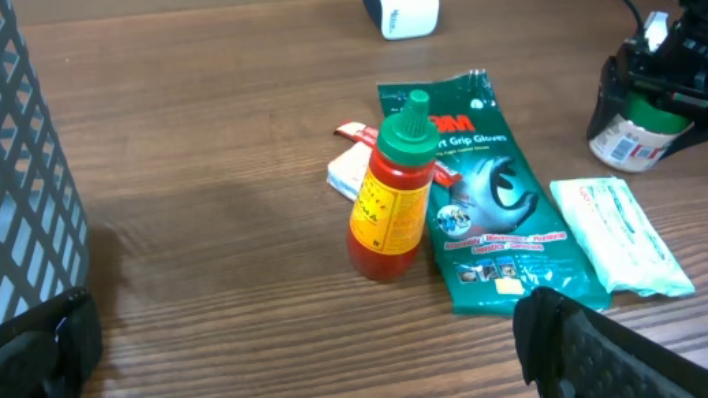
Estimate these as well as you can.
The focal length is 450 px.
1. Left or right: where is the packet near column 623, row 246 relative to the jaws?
The answer is right.
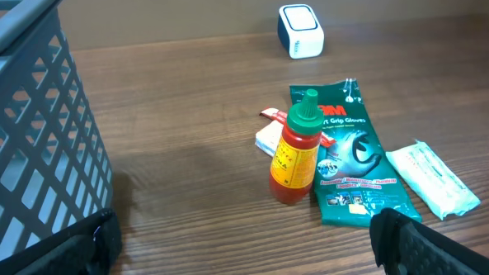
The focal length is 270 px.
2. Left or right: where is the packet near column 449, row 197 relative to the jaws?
The answer is right.
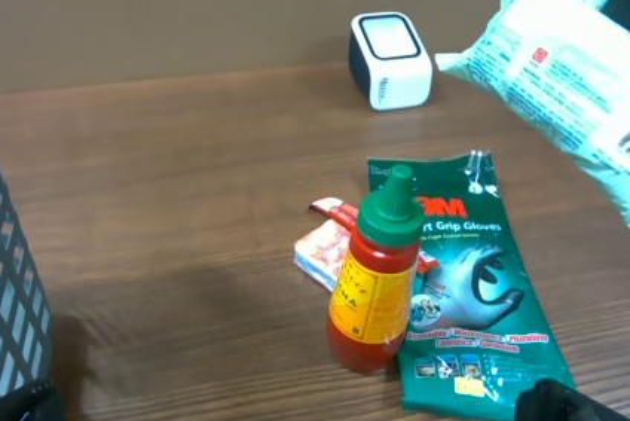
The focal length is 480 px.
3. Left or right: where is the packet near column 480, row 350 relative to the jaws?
The answer is right.
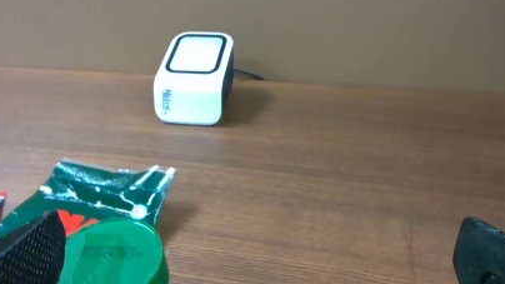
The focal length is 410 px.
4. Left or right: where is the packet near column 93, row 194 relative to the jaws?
The answer is left.
